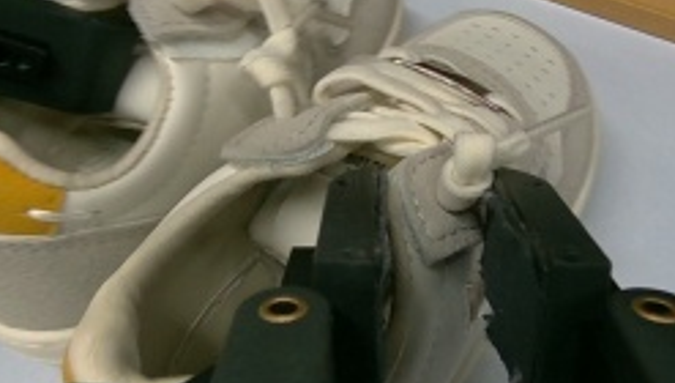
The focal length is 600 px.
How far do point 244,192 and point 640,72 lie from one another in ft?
0.540

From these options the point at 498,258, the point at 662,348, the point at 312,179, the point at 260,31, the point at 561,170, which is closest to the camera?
the point at 662,348

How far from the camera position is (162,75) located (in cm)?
12.9

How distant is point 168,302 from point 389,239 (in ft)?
0.128

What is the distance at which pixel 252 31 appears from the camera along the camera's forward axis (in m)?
0.131

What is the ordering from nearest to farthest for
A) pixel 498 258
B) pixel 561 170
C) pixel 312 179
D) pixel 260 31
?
pixel 498 258, pixel 312 179, pixel 260 31, pixel 561 170

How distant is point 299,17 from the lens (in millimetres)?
132

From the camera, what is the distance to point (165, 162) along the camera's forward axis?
11.6cm

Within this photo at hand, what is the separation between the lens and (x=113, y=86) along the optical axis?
135 millimetres

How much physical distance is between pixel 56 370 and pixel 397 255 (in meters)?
0.111

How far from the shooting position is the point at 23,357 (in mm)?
159

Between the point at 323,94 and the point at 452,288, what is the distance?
4.6 cm

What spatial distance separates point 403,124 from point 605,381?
5.2cm

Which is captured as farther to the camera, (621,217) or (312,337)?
(621,217)

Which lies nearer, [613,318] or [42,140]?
[613,318]

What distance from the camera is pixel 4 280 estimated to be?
0.132m

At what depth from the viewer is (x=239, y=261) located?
0.383ft

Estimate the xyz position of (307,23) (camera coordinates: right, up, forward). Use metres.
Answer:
(-0.007, 0.039, 0.137)

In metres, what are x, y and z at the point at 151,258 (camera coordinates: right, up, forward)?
(-0.029, -0.011, 0.097)

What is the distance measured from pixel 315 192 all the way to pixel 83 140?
68mm

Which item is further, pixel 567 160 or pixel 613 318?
pixel 567 160

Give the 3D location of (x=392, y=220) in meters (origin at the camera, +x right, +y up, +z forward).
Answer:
(0.009, -0.004, 0.091)

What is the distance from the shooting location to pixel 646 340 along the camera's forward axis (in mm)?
61
